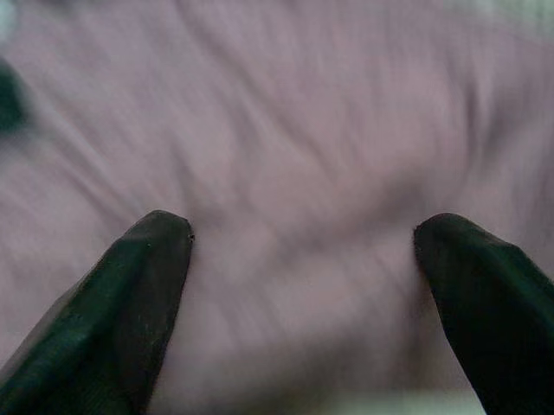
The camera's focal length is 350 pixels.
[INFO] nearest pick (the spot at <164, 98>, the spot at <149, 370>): spot at <149, 370>
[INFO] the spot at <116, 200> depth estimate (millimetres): 102
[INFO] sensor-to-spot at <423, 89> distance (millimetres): 110
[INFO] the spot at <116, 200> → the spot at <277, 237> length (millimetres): 48
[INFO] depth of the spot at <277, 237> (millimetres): 98
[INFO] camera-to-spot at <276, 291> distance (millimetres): 92
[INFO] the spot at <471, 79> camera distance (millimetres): 111
